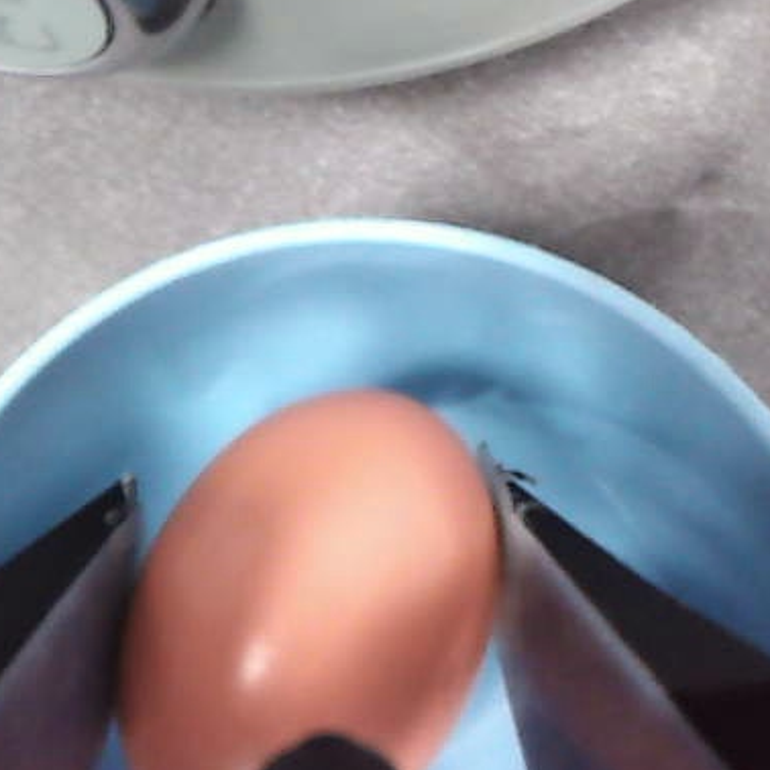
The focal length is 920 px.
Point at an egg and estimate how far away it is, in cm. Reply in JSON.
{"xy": [312, 599], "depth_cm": 9.8}
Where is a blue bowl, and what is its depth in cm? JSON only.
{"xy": [548, 365], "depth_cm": 12.7}
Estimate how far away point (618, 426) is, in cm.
12.9
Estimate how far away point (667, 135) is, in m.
0.165
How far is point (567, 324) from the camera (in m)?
0.115
